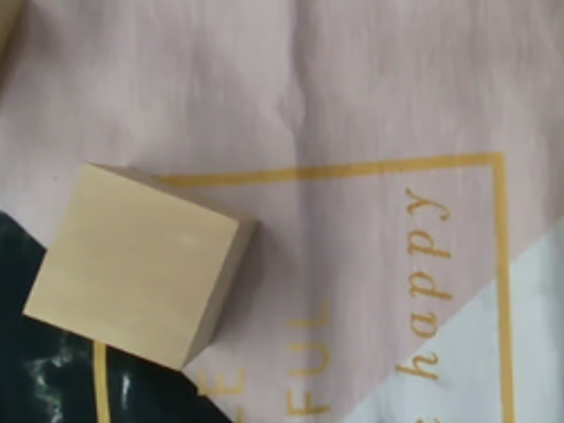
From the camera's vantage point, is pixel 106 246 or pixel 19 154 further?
pixel 19 154

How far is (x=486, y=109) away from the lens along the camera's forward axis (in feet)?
1.372

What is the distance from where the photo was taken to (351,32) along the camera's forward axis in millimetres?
423

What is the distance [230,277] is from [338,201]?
0.055 metres

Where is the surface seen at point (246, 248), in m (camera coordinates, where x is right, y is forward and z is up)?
(-0.015, 0.429, -0.015)

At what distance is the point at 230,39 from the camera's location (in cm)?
42.7

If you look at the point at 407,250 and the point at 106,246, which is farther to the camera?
the point at 407,250

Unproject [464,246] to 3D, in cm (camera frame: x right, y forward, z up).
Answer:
(7.6, 42.1, -1.5)

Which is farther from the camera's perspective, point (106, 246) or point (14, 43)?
point (14, 43)

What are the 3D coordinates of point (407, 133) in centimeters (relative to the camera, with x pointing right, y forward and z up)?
(5.3, 42.2, 3.3)

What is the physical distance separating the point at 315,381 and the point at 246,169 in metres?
0.093

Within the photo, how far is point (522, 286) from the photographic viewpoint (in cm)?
41.8

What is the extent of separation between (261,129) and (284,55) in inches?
1.28

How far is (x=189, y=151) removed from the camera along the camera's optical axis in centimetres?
43.0

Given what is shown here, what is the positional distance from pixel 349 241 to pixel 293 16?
0.318 feet

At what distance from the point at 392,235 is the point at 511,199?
5.2 cm

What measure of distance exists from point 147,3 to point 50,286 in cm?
12.8

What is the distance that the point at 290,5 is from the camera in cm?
42.4

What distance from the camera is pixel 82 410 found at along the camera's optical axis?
1.430 feet

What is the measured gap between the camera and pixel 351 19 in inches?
16.65

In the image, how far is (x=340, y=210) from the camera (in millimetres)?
425
